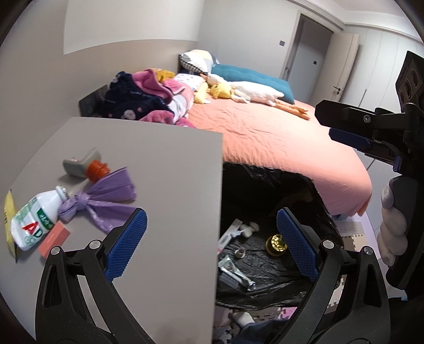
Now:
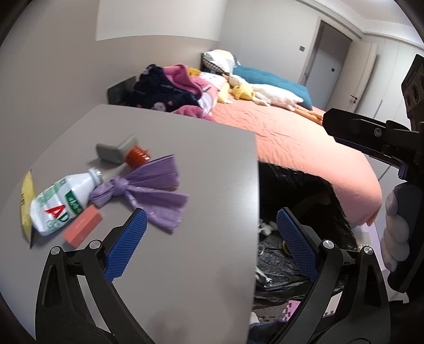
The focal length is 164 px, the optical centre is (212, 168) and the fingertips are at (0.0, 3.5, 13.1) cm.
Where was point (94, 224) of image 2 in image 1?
[63, 239]
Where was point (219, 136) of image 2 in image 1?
[183, 141]
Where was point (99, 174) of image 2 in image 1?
[65, 191]
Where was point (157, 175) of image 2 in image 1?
[114, 188]
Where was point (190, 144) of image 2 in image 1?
[152, 152]
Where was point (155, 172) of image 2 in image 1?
[112, 185]
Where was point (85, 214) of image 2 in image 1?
[54, 229]
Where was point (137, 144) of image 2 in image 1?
[99, 157]
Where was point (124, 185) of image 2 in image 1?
[86, 199]
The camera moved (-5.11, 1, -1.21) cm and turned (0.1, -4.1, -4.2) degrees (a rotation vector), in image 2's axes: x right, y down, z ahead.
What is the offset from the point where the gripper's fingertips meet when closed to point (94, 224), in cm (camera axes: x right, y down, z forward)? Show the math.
Match in image 1: (63, 239)
Lens distortion: too large to triangulate
Estimated depth ≈ 17.2 cm
Right of the camera ≈ -16.2 cm
Down from the camera ≈ 7.7 cm
Offset = (right, down, depth) - fingertips = (-16.2, 7.7, 17.2) - (0.0, 3.5, 13.1) = (-16.2, 4.2, 4.1) cm
Is that point where the fingertips would close? no
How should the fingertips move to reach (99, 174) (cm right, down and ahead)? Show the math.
Match in image 1: (65, 191)
Lens distortion: too large to triangulate
Estimated depth ≈ 21.0 cm
Right of the camera ≈ -17.5 cm
Down from the camera ≈ 0.9 cm
Offset = (right, down, depth) - fingertips = (-17.5, 0.9, 21.0) - (0.0, 3.5, 13.1) = (-17.5, -2.6, 7.9) cm
Is that point where the fingertips would close? no
